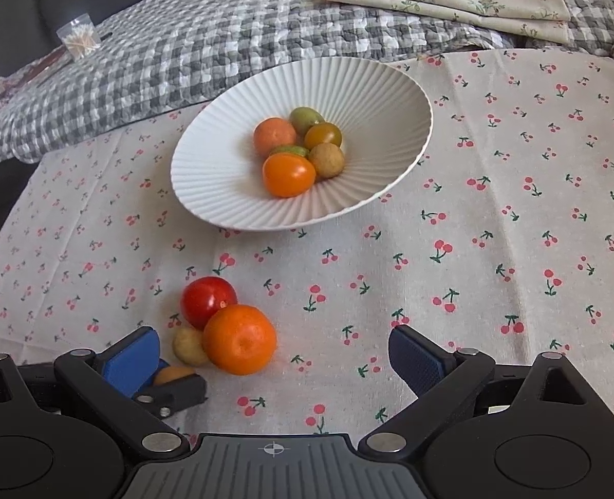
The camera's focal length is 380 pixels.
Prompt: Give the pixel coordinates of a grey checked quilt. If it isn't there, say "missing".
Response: (197, 32)

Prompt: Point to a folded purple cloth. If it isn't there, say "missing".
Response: missing

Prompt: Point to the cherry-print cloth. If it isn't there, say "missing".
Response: (505, 217)

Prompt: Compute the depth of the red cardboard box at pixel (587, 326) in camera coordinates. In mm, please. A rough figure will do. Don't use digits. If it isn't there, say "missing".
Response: missing

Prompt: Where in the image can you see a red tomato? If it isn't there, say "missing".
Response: (207, 301)

